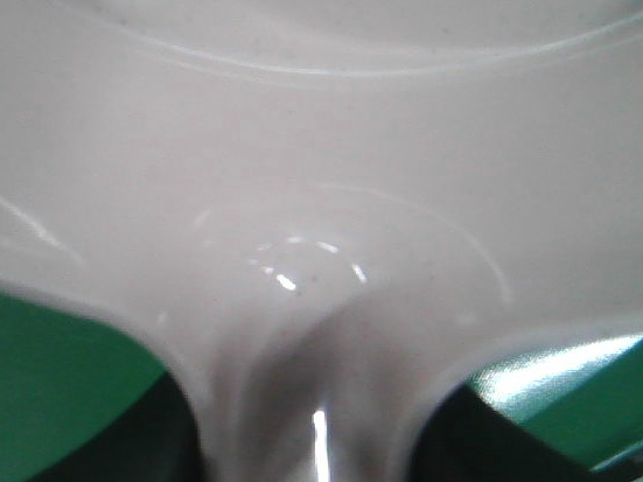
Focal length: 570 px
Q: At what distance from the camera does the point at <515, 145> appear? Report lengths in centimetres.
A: Roughly 12.7 cm
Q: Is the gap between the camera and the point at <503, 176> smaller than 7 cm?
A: No
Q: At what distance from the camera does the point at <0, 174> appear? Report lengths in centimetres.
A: Roughly 11.3 cm
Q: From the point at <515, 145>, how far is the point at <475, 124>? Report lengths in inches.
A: Roughly 0.4 in
